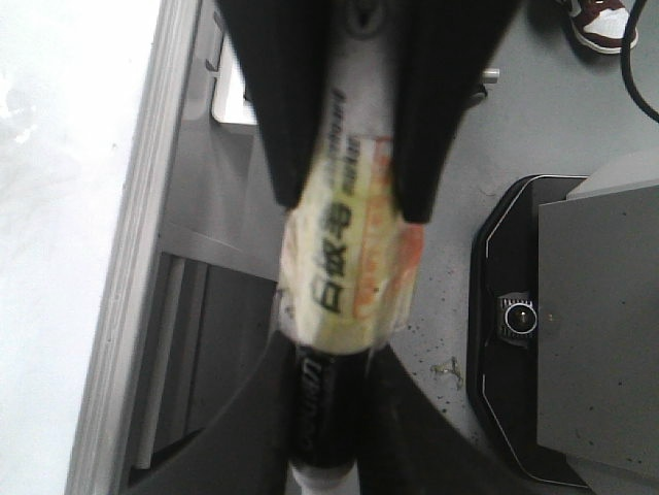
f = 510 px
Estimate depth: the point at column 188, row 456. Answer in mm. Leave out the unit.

67

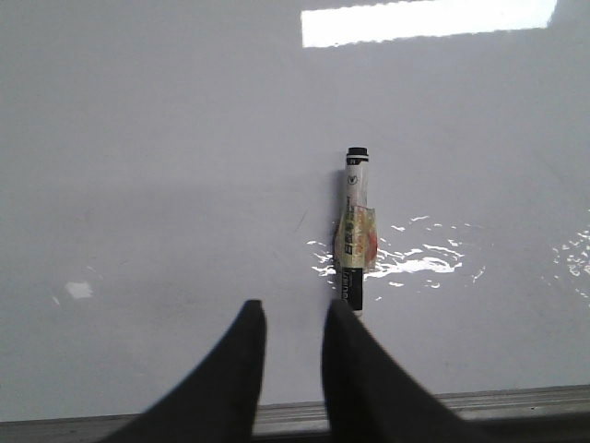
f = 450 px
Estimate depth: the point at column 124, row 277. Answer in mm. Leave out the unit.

317

